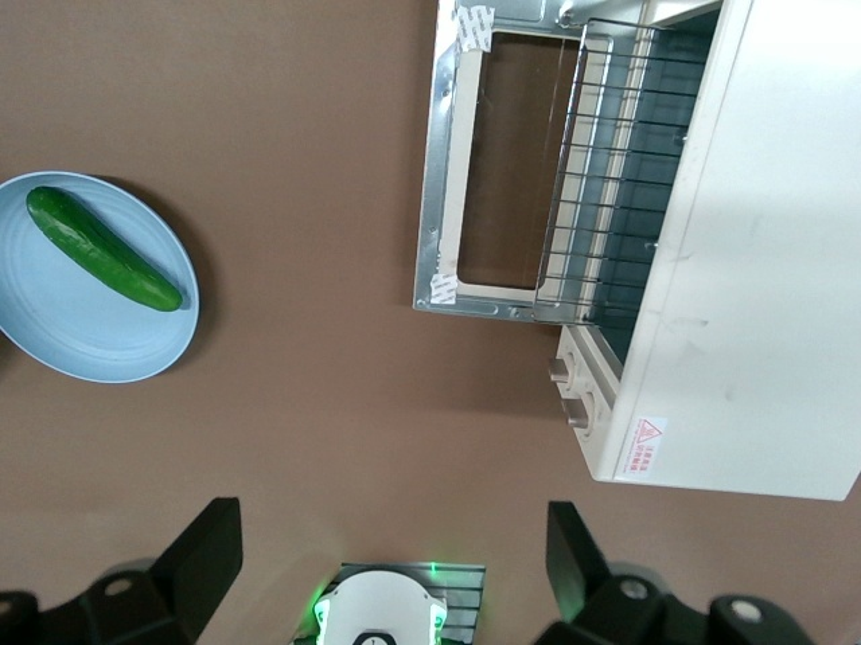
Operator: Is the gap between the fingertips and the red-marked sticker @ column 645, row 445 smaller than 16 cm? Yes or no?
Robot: No
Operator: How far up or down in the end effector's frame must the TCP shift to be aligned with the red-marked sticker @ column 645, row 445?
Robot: 6.7 cm down
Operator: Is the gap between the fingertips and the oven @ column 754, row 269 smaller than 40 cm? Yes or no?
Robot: Yes
